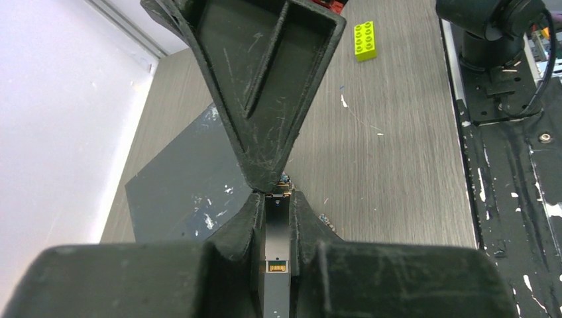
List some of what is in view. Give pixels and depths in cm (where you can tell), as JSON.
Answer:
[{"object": "plug", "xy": [276, 232]}, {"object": "yellow-green brick", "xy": [365, 41], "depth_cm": 47.1}]

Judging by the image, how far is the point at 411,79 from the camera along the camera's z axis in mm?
425

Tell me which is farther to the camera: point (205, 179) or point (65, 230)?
point (65, 230)

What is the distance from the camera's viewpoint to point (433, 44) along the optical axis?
430mm

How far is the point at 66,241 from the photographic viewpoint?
59.9 centimetres

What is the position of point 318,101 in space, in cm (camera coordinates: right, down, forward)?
(6.5, -10.1, 49.2)

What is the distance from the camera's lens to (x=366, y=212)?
38.0 centimetres

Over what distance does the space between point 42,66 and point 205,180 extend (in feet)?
1.500

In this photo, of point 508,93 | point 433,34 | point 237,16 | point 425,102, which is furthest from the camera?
point 433,34

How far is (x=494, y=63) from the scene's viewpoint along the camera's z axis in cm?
35.4

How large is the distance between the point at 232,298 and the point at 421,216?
0.345 m

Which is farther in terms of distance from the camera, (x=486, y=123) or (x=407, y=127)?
(x=407, y=127)

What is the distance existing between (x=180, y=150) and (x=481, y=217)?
485mm

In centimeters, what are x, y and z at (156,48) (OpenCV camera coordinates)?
(-36.2, -32.8, 82.7)

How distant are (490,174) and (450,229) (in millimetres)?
79

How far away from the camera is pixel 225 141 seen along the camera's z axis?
0.502 metres

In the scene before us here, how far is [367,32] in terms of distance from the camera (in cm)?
47.2

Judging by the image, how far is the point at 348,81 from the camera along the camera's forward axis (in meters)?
0.479
